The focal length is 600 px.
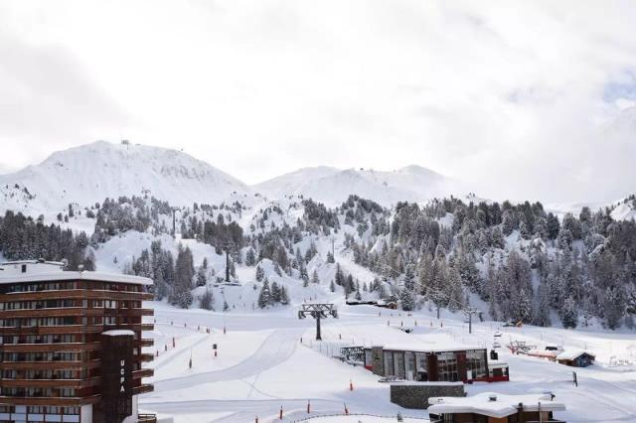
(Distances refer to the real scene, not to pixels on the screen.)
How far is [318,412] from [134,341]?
60.5 ft

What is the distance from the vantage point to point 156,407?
58.0 meters

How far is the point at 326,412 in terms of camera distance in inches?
2183

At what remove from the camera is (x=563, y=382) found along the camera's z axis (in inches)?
2638

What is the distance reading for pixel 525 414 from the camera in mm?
43469

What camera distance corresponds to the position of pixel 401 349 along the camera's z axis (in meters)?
70.3

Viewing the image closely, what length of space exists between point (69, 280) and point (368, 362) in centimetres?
4099

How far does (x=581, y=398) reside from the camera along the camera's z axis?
199 ft

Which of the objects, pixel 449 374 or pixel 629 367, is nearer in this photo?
pixel 449 374

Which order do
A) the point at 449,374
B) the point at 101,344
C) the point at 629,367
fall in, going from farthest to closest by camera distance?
1. the point at 629,367
2. the point at 449,374
3. the point at 101,344

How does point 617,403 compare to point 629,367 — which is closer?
point 617,403

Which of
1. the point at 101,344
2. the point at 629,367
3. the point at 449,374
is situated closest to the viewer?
the point at 101,344

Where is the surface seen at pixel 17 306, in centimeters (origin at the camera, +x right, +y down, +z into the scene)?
(-2671, 843, 5288)

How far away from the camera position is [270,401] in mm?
59469

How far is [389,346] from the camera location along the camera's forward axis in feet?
241

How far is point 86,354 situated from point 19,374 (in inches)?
270

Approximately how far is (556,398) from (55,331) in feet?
159

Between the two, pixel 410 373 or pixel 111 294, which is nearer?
pixel 111 294

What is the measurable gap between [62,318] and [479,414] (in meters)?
35.0

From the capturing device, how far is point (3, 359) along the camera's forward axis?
173 ft

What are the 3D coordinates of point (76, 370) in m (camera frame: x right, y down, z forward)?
(-20.32, 13.39, 49.97)

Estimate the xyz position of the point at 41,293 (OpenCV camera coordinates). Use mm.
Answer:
(-24169, 7160, 51969)

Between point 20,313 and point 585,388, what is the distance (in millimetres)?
57828
